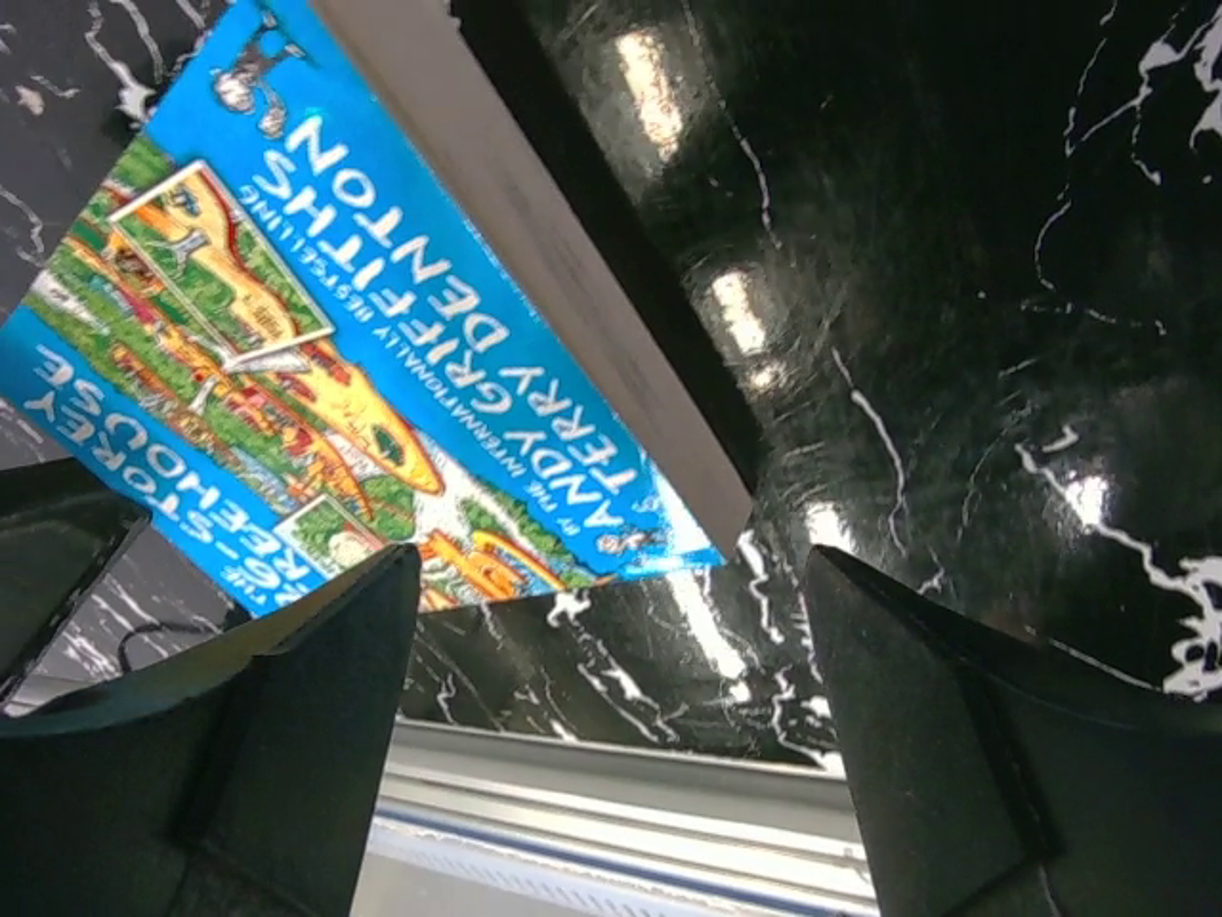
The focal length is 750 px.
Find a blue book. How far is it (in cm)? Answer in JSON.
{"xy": [273, 333], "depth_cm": 16.1}
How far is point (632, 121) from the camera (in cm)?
12.8
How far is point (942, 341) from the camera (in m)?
0.132
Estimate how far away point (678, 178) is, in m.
0.131
